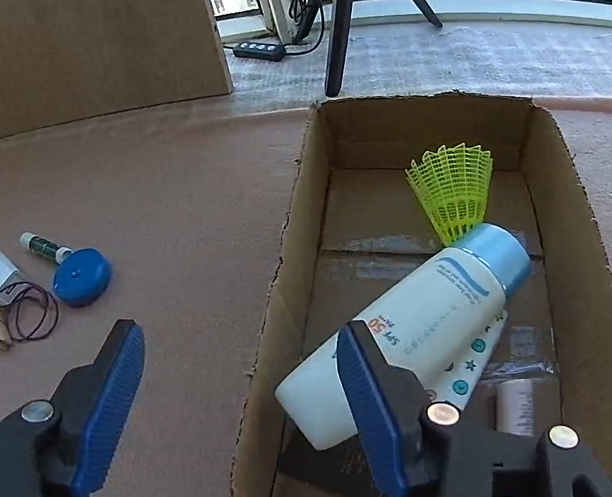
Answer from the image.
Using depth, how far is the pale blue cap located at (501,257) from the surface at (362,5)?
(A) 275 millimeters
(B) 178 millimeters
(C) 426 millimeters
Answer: (C) 426 millimeters
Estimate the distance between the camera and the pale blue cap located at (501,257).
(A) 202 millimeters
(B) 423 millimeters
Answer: (A) 202 millimeters
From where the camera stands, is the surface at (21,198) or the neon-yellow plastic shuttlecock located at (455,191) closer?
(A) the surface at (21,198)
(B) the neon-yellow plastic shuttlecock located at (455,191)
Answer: (B) the neon-yellow plastic shuttlecock located at (455,191)
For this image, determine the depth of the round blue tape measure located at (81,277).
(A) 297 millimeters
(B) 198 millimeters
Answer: (A) 297 millimeters
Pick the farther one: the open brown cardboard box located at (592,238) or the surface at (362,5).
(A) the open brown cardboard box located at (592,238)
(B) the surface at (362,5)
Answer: (B) the surface at (362,5)
